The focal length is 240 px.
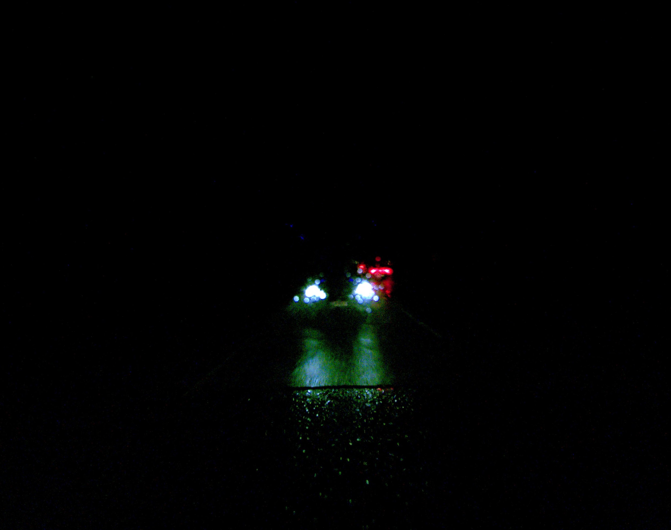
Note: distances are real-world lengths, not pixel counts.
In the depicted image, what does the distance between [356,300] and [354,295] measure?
14cm

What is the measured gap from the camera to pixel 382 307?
8936 millimetres

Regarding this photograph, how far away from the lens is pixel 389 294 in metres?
12.6

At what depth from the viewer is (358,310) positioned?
6.48 meters

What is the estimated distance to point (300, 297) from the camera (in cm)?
1162

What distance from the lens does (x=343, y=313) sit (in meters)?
6.40

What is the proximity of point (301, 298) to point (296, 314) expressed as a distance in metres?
3.02

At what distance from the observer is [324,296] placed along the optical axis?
253 inches

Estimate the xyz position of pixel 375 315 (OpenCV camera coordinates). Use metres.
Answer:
(1.24, 1.54, 7.62)

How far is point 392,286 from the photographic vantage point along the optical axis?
1652cm

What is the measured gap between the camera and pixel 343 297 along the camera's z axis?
252 inches

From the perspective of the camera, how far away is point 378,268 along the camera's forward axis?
2021 cm

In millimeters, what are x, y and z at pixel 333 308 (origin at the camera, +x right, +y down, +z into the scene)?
(-98, 1100, 6328)

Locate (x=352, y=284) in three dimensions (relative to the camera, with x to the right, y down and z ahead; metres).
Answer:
(0.48, 0.51, 7.17)
